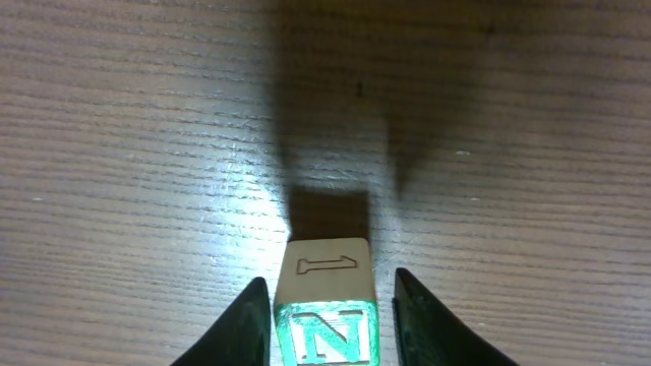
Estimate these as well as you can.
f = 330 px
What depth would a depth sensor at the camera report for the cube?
Roughly 9.0 cm.

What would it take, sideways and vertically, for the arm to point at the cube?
Move the gripper 0.2 cm right and 0.4 cm up.

